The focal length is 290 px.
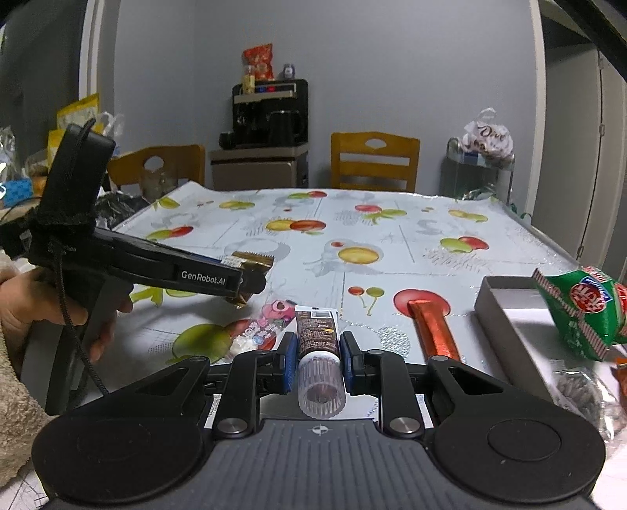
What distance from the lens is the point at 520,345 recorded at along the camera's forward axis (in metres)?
0.173

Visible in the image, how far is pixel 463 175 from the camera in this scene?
133.4cm

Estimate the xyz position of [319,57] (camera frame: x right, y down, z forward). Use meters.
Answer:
(-0.001, -1.116, 1.251)

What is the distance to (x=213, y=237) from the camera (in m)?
0.455

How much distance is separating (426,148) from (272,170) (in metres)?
0.828

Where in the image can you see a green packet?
(584, 314)

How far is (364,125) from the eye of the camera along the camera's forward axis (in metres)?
1.388

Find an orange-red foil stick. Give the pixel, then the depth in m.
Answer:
[433,330], 0.231 m

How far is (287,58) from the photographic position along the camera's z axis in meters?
1.270

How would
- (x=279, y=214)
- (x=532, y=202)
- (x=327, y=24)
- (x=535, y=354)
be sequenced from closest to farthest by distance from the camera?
(x=535, y=354)
(x=279, y=214)
(x=327, y=24)
(x=532, y=202)

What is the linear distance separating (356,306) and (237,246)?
21.9cm

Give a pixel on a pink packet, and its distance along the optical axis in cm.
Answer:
(267, 326), 25.4 cm

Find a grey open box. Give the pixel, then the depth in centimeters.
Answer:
(517, 310), 25.7 centimeters

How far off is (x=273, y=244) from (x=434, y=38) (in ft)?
5.009

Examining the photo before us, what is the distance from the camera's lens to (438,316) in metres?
0.252

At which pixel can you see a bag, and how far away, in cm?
(488, 139), 110.0 cm

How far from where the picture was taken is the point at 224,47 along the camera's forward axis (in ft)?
4.157

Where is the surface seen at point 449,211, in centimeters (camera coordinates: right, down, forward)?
(28.5, -12.8, 59.0)

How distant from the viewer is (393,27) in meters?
1.112

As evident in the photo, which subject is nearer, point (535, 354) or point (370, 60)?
point (535, 354)

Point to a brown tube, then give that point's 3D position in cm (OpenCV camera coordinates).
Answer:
(316, 334), at (-0.1, 2.9, 13.0)

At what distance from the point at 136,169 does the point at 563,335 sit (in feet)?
3.664

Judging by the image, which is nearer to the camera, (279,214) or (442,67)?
(279,214)
